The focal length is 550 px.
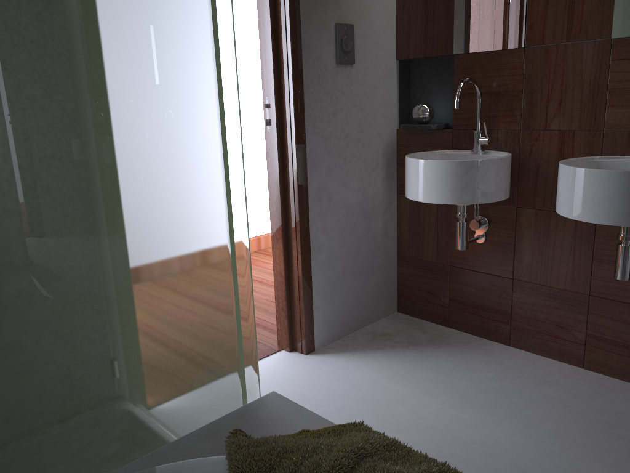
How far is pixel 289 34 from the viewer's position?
212 cm

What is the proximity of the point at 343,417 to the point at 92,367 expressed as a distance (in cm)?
118

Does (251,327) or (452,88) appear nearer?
(251,327)

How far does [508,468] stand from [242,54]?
316 centimetres

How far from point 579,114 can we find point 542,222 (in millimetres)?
445

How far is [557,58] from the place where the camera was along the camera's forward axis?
6.75 feet

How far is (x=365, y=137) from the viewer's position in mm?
2507

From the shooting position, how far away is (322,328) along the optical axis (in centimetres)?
250

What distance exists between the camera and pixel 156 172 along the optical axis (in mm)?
1001

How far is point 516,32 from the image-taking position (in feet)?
7.04

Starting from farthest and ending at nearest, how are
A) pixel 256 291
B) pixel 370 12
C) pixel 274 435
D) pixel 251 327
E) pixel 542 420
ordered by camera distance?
pixel 256 291 → pixel 370 12 → pixel 542 420 → pixel 251 327 → pixel 274 435

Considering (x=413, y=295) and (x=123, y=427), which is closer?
(x=123, y=427)

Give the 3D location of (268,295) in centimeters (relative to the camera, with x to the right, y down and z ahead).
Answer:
(-27, 35, 320)

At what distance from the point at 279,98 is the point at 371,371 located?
118cm

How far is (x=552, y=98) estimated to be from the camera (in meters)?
2.10

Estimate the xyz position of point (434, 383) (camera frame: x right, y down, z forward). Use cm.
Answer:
(47, 58, 216)

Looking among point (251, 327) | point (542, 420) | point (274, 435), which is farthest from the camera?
point (542, 420)

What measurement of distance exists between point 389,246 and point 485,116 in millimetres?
794

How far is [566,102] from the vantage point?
6.78ft

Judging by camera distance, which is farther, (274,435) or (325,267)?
(325,267)

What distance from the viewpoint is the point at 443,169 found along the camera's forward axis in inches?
80.3

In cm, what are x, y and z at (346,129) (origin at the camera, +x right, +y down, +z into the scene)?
(14, -47, 241)

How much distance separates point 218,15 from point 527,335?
1929 mm
